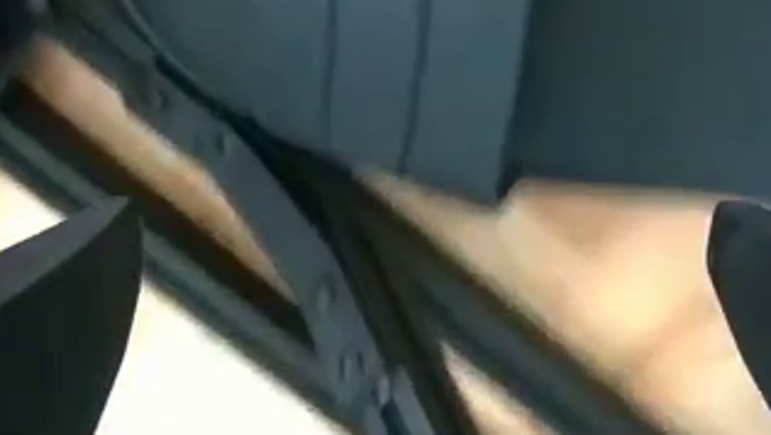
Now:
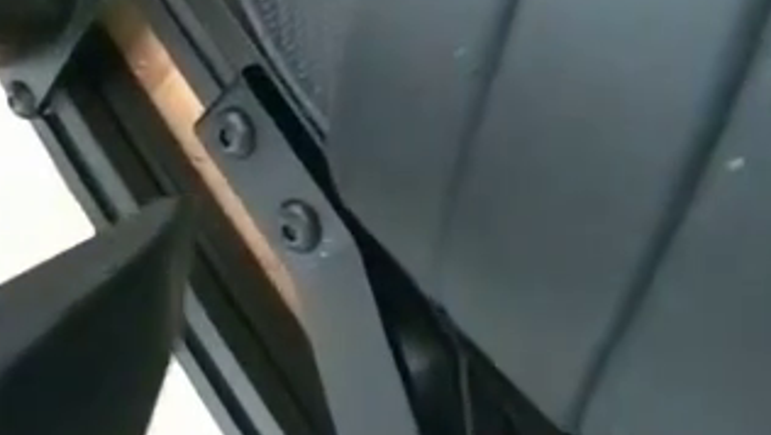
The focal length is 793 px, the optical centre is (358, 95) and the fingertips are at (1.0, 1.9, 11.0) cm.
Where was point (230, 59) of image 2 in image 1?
[140, 57]
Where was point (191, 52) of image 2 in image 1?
[114, 57]
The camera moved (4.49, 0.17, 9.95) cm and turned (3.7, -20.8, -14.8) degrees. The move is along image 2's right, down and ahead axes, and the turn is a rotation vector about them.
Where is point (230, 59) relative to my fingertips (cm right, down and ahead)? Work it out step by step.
Same point in image 1: (140, 57)
Lens distortion: small
Corrected for the turn = (140, 57) rotated by (-3.7, 20.8, 14.8) degrees = (440, 93)
Disparity in x = 440 - 230 = 210 px
Pixels from centre = 440 - 358 = 82 px
Depth = (focal length * move right - pixels from centre * move ahead) / disparity = (793 * 4.49 - 82 * 9.95) / 210 = (3560.57 - 815.9) / 210 = 2744.67 / 210 = 13.1 cm
Right of the camera = (x - centre x) * depth / focal length = (230 - 358) * 13.1 / 793 = -2.1 cm
Down from the camera = (y - centre y) * depth / focal length = (59 - 95) * 13.1 / 793 = -0.6 cm
From the fingertips = (right, down, depth) - fingertips = (-2.1, -0.6, 13.1) - (1.0, 1.9, 11.0) = (-3.1, -2.5, 2.1) cm
If I closed now, would that point be between the fingertips? no
